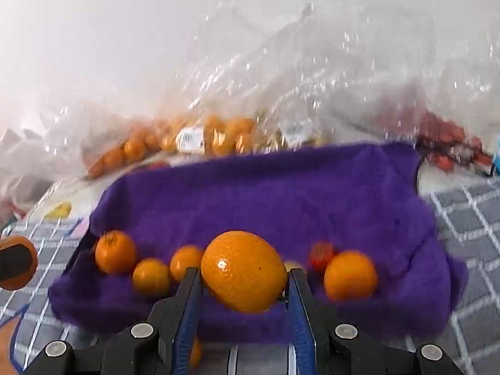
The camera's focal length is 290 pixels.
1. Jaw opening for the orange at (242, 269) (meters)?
0.034 metres
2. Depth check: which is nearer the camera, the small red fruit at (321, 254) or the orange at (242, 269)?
the orange
